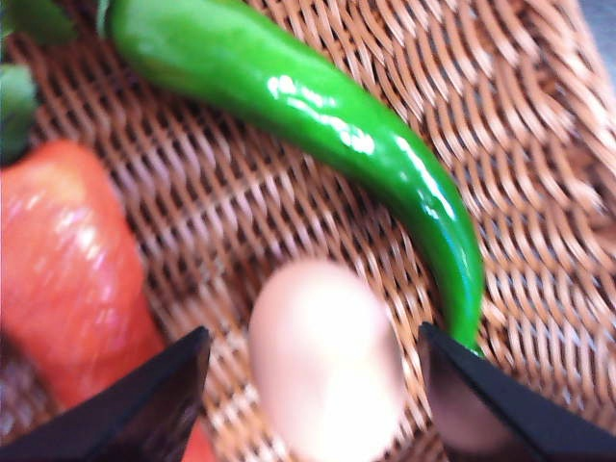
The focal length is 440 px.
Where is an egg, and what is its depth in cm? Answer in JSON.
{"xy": [325, 361], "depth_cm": 11.7}
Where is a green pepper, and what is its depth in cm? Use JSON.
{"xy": [215, 52], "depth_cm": 11.1}
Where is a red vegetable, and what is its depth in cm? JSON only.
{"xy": [75, 313], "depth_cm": 10.9}
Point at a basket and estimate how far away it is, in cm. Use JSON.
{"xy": [499, 81], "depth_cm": 12.6}
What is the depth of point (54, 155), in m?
0.11
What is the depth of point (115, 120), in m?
0.14
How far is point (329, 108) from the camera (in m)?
0.12
